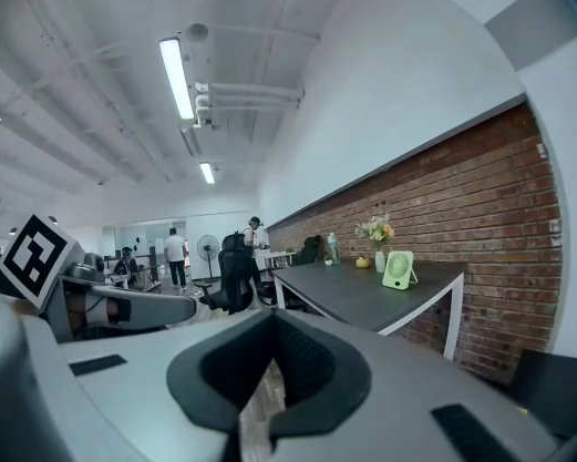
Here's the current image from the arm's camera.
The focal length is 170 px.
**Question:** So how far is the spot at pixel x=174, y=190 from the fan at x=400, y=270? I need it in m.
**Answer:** 6.01

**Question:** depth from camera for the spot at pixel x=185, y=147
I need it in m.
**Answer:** 3.24

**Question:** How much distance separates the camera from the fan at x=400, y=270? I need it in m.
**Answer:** 0.65

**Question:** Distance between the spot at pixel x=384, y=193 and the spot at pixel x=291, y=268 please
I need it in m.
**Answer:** 1.01

